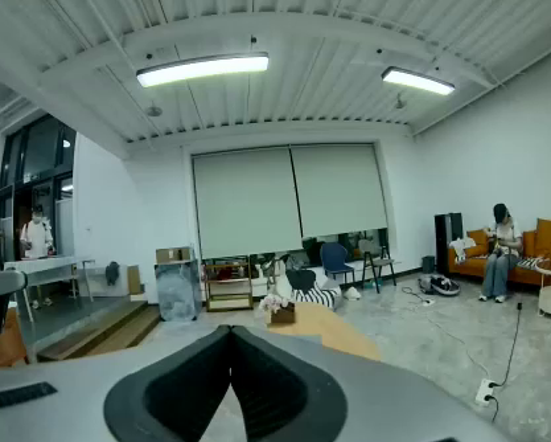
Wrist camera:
Measured from the camera, the spot at pixel (364, 290) is 311 centimetres away.
Comparing how far the spot at pixel (97, 310) and the spot at pixel (257, 138) are from the camera, the nearer is the spot at pixel (97, 310).
The Euclidean distance from the spot at pixel (70, 166) to the spot at pixel (257, 138) measures 404 centimetres.
Looking through the camera, the spot at pixel (233, 318) is about 246 centimetres away.
Seen from the camera, the spot at pixel (70, 166) lies at a depth of 279 centimetres.
